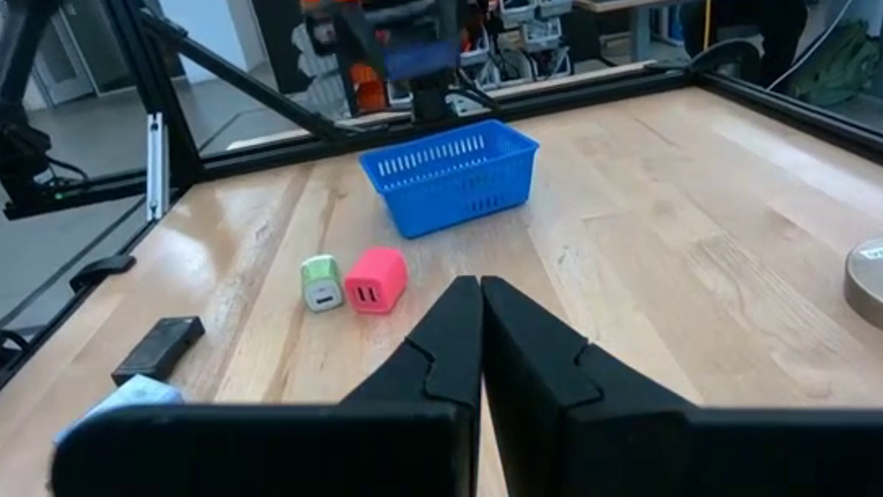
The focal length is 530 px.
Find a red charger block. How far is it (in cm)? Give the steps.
Location: (378, 276)
Edge pixels: (375, 248), (375, 313)
Span in the image = 313 - 248 = 65 px
Actual span ≈ 4.9 cm
Distance from the camera = focal length × actual span / span in the image = 530 × 4.9 / 65 = 40.0 cm
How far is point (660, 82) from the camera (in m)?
0.719
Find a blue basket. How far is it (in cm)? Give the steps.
Location: (450, 178)
Edge pixels: (383, 197), (533, 157)
Span in the image = √((533 - 383)² + (197 - 157)²) = 155 px
Actual span ≈ 13.9 cm
Distance from the camera = focal length × actual span / span in the image = 530 × 13.9 / 155 = 47.5 cm
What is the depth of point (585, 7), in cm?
205.7
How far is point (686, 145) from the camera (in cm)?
54.8
